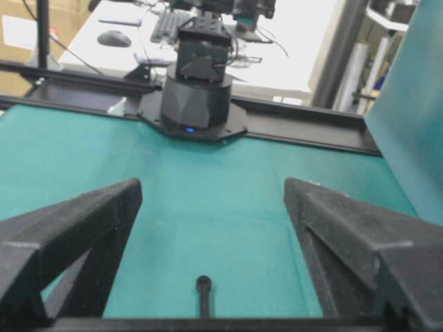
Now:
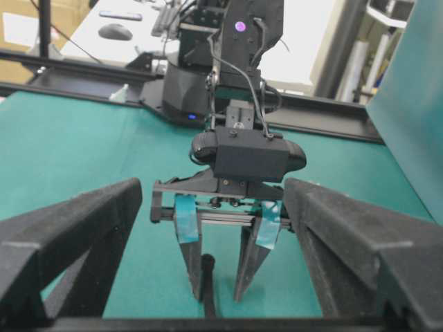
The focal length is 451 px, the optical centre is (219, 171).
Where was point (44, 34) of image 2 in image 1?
[43, 45]
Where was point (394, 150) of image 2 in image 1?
[392, 162]
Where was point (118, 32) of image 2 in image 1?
[117, 39]
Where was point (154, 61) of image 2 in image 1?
[152, 69]
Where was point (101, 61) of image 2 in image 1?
[100, 71]
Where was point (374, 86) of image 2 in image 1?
[374, 88]
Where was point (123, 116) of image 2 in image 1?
[121, 130]
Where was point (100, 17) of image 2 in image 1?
[100, 23]
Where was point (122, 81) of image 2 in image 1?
[121, 93]
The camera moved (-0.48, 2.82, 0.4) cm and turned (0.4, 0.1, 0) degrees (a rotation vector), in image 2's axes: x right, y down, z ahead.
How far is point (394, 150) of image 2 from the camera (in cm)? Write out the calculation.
Match in image 1: (392, 162)
Lens distortion: small
With the camera's turn undone = (392, 162) rotated by (-0.4, -0.1, 0) degrees = (391, 165)
Disparity in y = 165 - 150 = 15 px
Pixels from centre = 165 - 171 = -6 px
Depth = (focal length * move down - pixels from centre * move ahead) / disparity = (451 * 2.82 - (-6) * 0.4) / 15 = (1271.82 - (-2.4)) / 15 = 1274.22 / 15 = 84.9 cm
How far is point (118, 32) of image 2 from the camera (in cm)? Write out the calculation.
Match in image 1: (117, 39)
Lens distortion: small
With the camera's turn undone = (117, 39) rotated by (-0.4, -0.1, 0) degrees = (116, 42)
Disparity in y = 42 - 32 = 10 px
Pixels from centre = 42 - 171 = -129 px
Depth = (focal length * move down - pixels from centre * move ahead) / disparity = (451 * 2.82 - (-129) * 0.4) / 10 = (1271.82 - (-51.6)) / 10 = 1323.42 / 10 = 132.3 cm
